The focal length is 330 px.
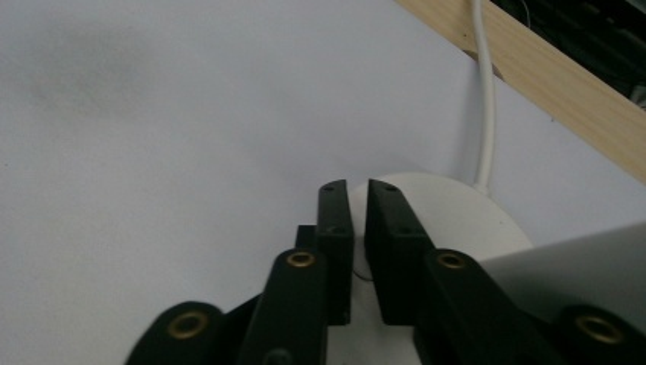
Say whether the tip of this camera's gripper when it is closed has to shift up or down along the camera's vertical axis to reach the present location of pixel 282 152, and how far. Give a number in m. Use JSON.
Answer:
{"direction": "up", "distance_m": 0.022}

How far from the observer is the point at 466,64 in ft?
0.648

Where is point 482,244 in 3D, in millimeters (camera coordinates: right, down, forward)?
(54, 20, 110)

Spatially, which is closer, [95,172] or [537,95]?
[95,172]

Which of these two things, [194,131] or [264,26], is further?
[264,26]

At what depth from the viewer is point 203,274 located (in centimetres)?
12.7

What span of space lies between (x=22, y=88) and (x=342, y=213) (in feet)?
0.504

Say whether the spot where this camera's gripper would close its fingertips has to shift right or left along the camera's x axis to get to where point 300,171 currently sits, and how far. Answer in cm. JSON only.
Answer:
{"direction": "left", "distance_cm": 1.8}

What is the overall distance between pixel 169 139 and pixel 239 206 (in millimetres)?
44

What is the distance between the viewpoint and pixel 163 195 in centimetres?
13.6

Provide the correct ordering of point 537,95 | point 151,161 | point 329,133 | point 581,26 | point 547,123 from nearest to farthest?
point 151,161 < point 329,133 < point 547,123 < point 537,95 < point 581,26

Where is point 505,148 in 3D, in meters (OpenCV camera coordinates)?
(0.099, -0.019, 0.178)

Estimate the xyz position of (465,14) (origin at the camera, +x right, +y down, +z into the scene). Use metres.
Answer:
(0.097, -0.114, 0.221)

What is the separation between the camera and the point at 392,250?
2.85 inches

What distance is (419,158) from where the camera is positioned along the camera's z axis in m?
0.165

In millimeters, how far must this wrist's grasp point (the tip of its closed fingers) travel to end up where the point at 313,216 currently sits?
35

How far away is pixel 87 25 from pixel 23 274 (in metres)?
0.117

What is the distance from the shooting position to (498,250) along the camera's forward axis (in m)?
0.111

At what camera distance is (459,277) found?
0.204ft

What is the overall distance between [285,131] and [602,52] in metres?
1.485

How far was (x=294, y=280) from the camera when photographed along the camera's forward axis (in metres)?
0.061

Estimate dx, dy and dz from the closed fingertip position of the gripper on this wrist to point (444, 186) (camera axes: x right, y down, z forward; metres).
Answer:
(0.036, -0.007, 0.009)

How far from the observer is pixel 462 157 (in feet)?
0.561

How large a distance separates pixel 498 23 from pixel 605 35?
4.434ft

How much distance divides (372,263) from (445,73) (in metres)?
0.147

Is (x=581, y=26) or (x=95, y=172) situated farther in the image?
(x=581, y=26)

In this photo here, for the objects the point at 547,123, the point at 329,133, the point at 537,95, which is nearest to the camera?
the point at 329,133
